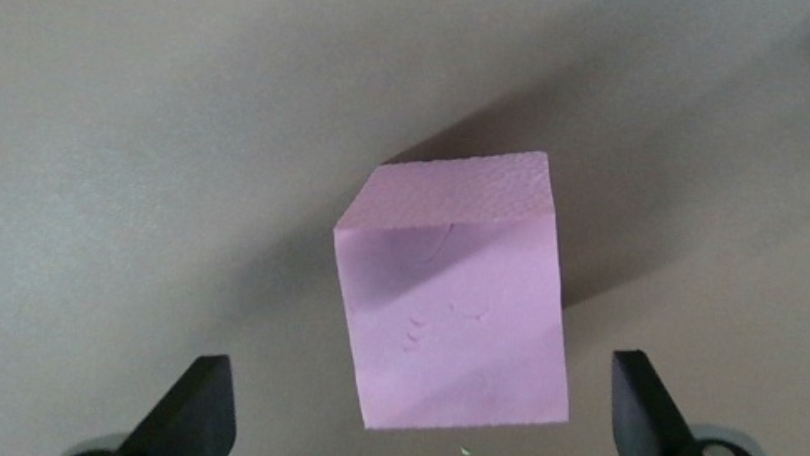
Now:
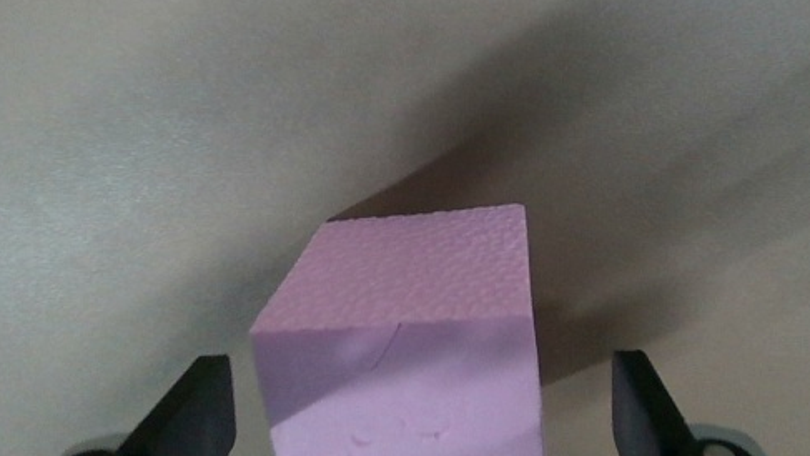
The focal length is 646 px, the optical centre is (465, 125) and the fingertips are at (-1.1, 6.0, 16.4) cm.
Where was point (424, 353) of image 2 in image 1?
[469, 250]
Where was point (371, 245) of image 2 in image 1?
[421, 179]
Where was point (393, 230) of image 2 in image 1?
[438, 169]
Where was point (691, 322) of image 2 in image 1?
[685, 255]
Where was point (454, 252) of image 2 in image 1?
[491, 181]
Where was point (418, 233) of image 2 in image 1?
[459, 171]
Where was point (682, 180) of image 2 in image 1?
[678, 133]
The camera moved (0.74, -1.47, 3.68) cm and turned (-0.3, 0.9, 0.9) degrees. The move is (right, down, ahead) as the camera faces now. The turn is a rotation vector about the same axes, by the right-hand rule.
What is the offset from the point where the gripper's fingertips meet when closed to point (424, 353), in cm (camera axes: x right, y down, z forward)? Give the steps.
In image 1: (469, 250)
Lens distortion: small
With the camera's turn undone = (469, 250) rotated by (0.3, -0.9, -0.9) degrees = (461, 246)
Parallax in y = 246 − 353 = -107 px
Pixels from centre = 246 − 125 = 121 px
Depth = (focal length × move down − pixels from centre × move ahead) ÷ parallax = (646 × (-1.47) − 121 × 3.68) ÷ (-107) = (-949.62 − 445.28) ÷ (-107) = -1394.9 ÷ (-107) = 13.0 cm
Right of the camera = (x − centre x) × depth ÷ focal length = (424 − 465) × 13.0 ÷ 646 = -0.8 cm
Down from the camera = (y − centre y) × depth ÷ focal length = (353 − 125) × 13.0 ÷ 646 = 4.6 cm
Offset = (right, down, depth) − fingertips = (-0.8, 4.6, 13.0) − (-1.1, 6.0, 16.4) = (0.3, -1.4, -3.4) cm
Between the fingers? maybe
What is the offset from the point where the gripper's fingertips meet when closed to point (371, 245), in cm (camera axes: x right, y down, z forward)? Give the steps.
In image 1: (421, 179)
Lens distortion: small
With the camera's turn undone = (421, 179) rotated by (0.3, -0.9, -0.9) degrees = (412, 176)
Parallax in y = 176 − 245 = -69 px
Pixels from centre = 176 − 125 = 51 px
Depth = (focal length × move down − pixels from centre × move ahead) ÷ parallax = (646 × (-1.47) − 51 × 3.68) ÷ (-69) = (-949.62 − 187.68) ÷ (-69) = -1137.3 ÷ (-69) = 16.5 cm
Right of the camera = (x − centre x) × depth ÷ focal length = (371 − 465) × 16.5 ÷ 646 = -2.4 cm
Down from the camera = (y − centre y) × depth ÷ focal length = (245 − 125) × 16.5 ÷ 646 = 3.1 cm
Offset = (right, down, depth) − fingertips = (-2.4, 3.1, 16.5) − (-1.1, 6.0, 16.4) = (-1.3, -2.9, 0.1) cm
Between the fingers? no
